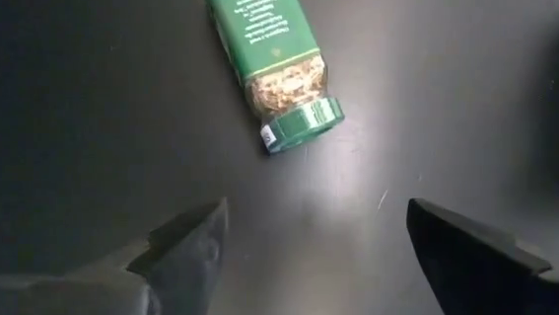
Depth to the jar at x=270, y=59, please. 15.5 centimetres
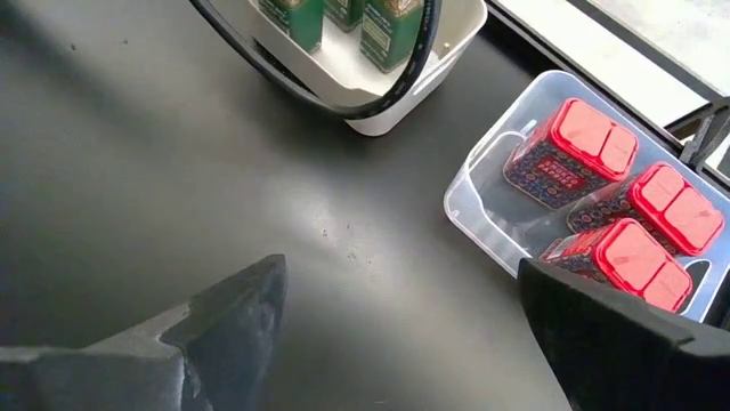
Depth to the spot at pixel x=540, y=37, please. 39.1 centimetres
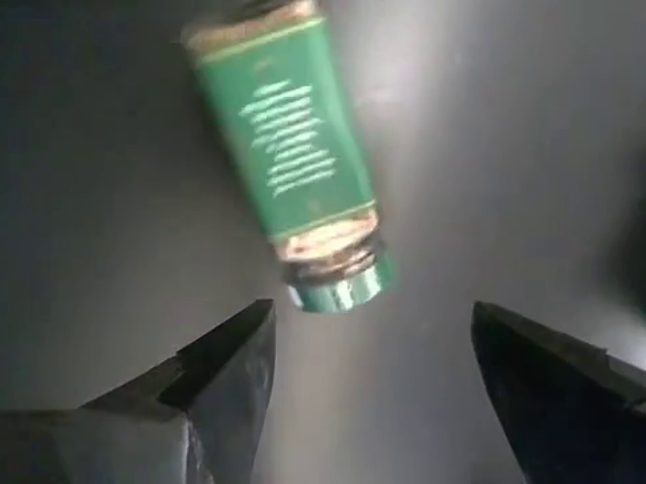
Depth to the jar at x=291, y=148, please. 13.4 centimetres
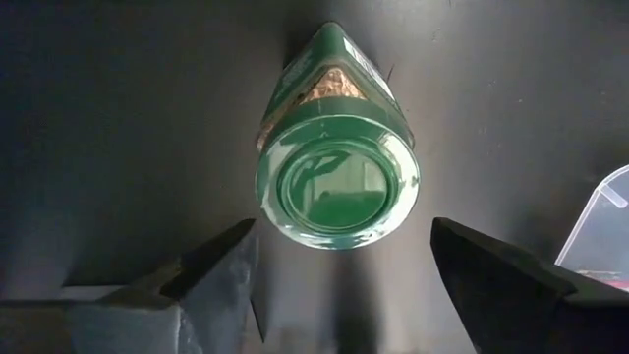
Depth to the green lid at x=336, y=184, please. 8.7 centimetres
